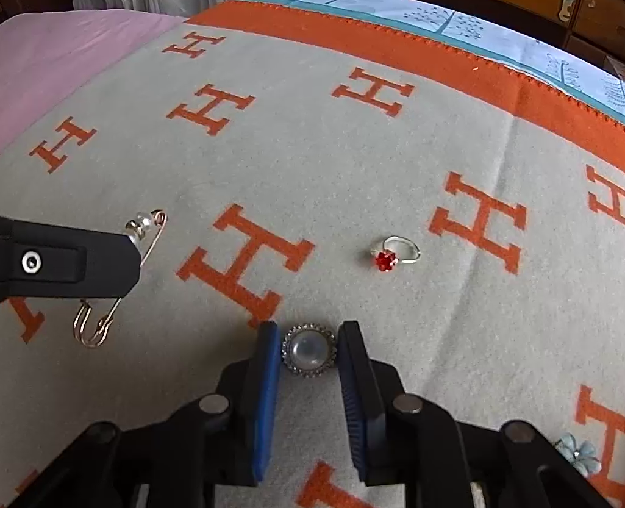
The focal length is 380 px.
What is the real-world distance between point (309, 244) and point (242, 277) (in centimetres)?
3.1

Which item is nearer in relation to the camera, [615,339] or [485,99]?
[615,339]

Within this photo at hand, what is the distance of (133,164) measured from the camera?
0.624 ft

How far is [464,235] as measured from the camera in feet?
0.523

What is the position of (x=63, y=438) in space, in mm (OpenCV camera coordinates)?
(-95, 73, 107)

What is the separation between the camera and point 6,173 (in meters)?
0.196

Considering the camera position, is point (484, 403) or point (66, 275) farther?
point (484, 403)

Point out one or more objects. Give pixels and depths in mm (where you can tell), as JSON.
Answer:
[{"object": "pink sheet", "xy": [0, 77]}, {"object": "red-stone ring", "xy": [394, 253]}, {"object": "orange-and-grey H-patterned blanket", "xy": [367, 180], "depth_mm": 178}, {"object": "round pearl brooch", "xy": [308, 350], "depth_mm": 126}]

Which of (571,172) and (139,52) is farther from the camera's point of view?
(139,52)

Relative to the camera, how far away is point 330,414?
118mm

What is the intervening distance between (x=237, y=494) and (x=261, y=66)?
26.1cm

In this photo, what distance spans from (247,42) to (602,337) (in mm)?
322

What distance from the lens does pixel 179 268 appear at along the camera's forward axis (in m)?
0.152

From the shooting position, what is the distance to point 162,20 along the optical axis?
0.650 m

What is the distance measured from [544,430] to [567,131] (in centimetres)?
20.5

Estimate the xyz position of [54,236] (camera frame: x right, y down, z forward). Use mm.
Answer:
(-65, -4, 78)

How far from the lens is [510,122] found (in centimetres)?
21.1

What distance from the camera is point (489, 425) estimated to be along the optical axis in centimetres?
11.2
